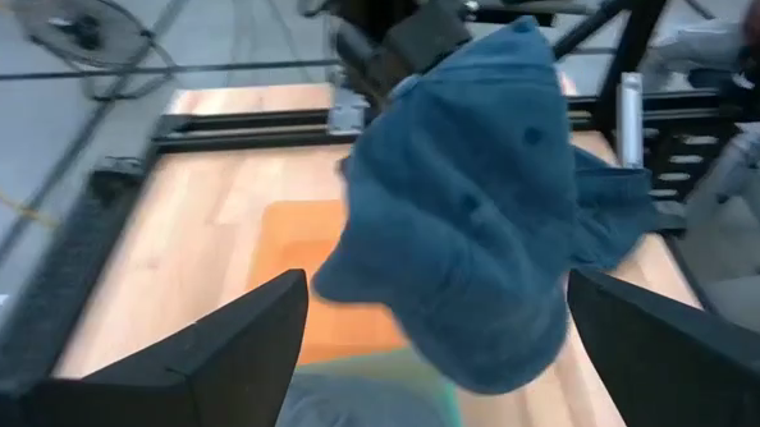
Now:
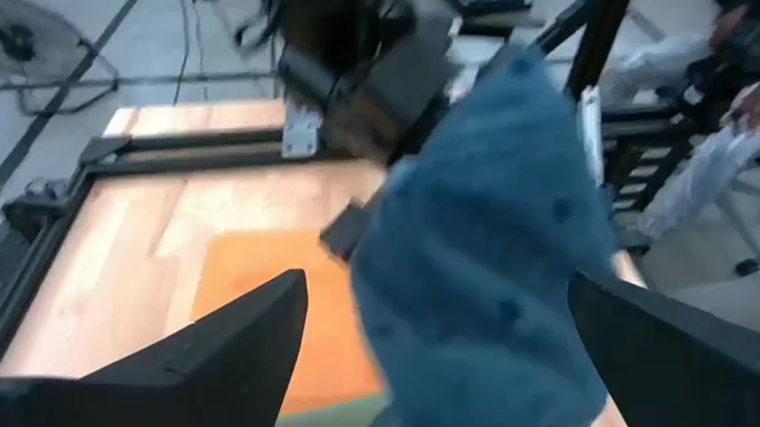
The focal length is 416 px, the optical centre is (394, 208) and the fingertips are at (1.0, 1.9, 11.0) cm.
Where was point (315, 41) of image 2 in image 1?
[361, 13]
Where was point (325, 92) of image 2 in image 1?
[365, 56]
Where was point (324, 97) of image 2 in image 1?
[363, 60]
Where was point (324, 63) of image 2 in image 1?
[366, 31]
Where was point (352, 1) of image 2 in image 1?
out of view
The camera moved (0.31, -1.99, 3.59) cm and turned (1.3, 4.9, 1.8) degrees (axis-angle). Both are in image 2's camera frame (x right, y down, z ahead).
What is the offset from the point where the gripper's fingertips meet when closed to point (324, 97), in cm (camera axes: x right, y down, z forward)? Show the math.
Same point in image 1: (363, 60)
Lens distortion: too large to triangulate
Depth by eye ≈ 26.8 cm
Right of the camera = (x - centre x) × depth / focal length = (324 - 394) × 26.8 / 416 = -4.5 cm
Down from the camera = (y - centre y) × depth / focal length = (97 - 208) × 26.8 / 416 = -7.2 cm
From the fingertips = (right, down, depth) - fingertips = (-4.5, -7.2, 26.8) - (1.0, 1.9, 11.0) = (-5.5, -9.1, 15.8) cm
Between the fingers? no
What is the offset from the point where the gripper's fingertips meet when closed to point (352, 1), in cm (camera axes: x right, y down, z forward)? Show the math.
Same point in image 1: out of view, so can't triangulate
Depth by eye ≈ 22.5 cm
Right of the camera = (x - centre x) × depth / focal length = (352 - 394) × 22.5 / 416 = -2.3 cm
Down from the camera = (y - centre y) × depth / focal length = (1 - 208) × 22.5 / 416 = -11.2 cm
From the fingertips = (right, down, depth) - fingertips = (-2.3, -11.2, 22.5) - (1.0, 1.9, 11.0) = (-3.3, -13.1, 11.5) cm
Between the fingers? no
